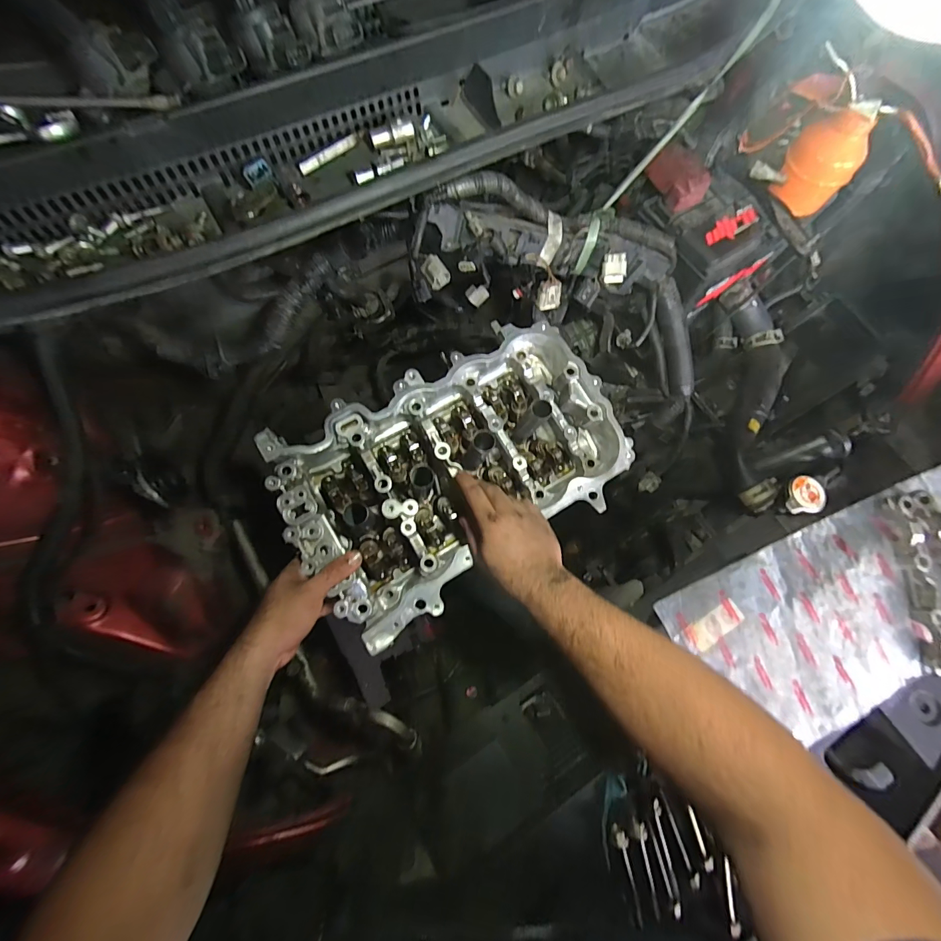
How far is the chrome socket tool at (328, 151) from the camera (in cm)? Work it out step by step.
Edges: (299, 171), (359, 137)
Real span across the view ≈ 6.1 cm
Span in pixels = √((359 − 299)² + (171 − 137)²) = 69 px
Focal length ≈ 410 px
Distance = focal length × real span ÷ span in pixels = 410 × 6.1 ÷ 69 = 36.2 cm
